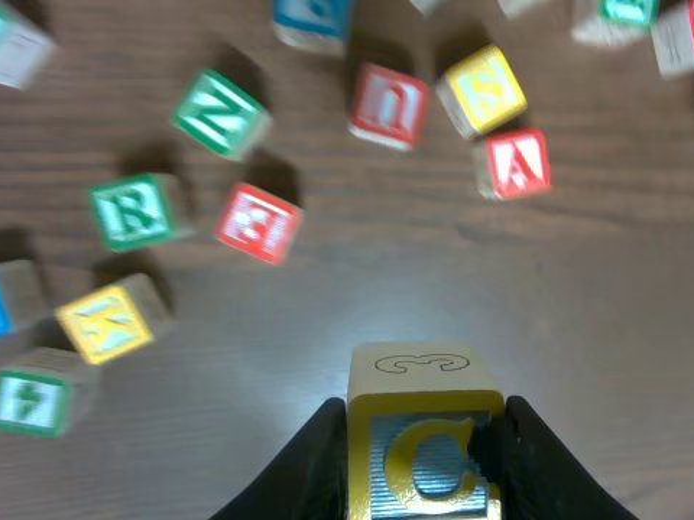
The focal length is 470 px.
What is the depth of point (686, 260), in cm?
29.3
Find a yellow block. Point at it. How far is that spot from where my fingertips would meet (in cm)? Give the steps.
Where the fingertips would meet: at (411, 426), depth: about 9.5 cm
Yellow block: at (101, 319), depth: about 21.5 cm
Ahead = object depth - fingertip depth = 21.5 - 9.5 = 12.0 cm
Right of the fingertips: about -14.4 cm
Down from the fingertips: about -0.6 cm
Total distance = sqrt(ahead^2 + right^2 + down^2) = sqrt(12.0^2 + (-14.4)^2 + (-0.6)^2) = 18.8 cm
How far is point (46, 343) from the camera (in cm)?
24.1
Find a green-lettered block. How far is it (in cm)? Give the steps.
Location: (220, 116)
Opposite edges: (204, 144), (242, 92)
Span in pixels = sqrt((242 - 204)^2 + (144 - 92)^2) = 64 px
Real span: about 2.9 cm
Distance from the camera = focal length * real span / span in pixels = 470 * 2.9 / 64 = 21.3 cm
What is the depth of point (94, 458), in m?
0.254
